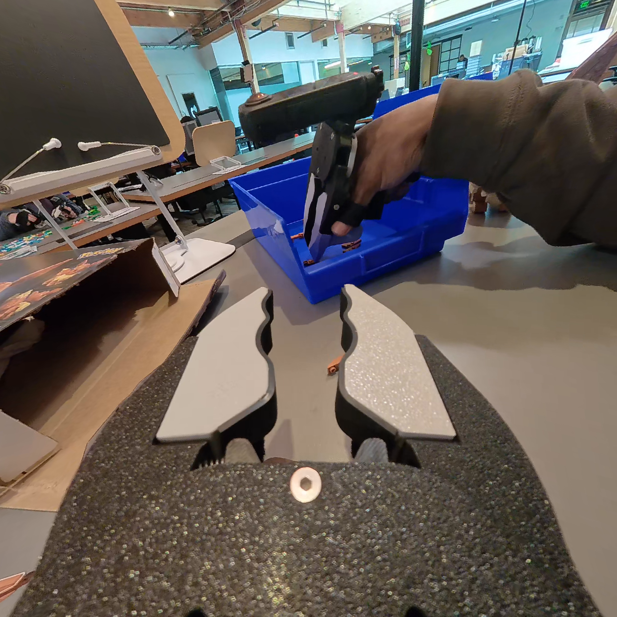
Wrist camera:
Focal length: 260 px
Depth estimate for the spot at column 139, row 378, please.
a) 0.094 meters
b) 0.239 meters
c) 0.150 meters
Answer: b
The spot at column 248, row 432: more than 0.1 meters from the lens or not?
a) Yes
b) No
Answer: b
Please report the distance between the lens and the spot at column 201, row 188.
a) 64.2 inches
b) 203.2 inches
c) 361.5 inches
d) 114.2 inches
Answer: a
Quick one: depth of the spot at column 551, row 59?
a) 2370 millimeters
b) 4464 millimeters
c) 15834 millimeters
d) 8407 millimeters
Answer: b
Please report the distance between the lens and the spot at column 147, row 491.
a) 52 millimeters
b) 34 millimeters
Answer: a
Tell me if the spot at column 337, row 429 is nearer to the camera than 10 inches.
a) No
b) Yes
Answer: b
